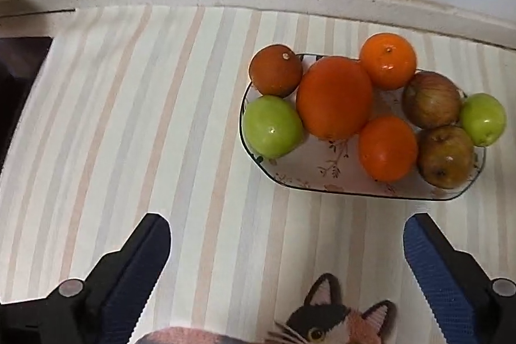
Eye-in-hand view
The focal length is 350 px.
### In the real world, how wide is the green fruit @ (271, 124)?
The true width of the green fruit @ (271, 124) is 54 millimeters.

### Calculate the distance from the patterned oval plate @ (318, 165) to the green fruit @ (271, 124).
The green fruit @ (271, 124) lies at a distance from the patterned oval plate @ (318, 165) of about 76 millimeters.

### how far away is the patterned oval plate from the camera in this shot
The distance from the camera to the patterned oval plate is 359 millimeters.

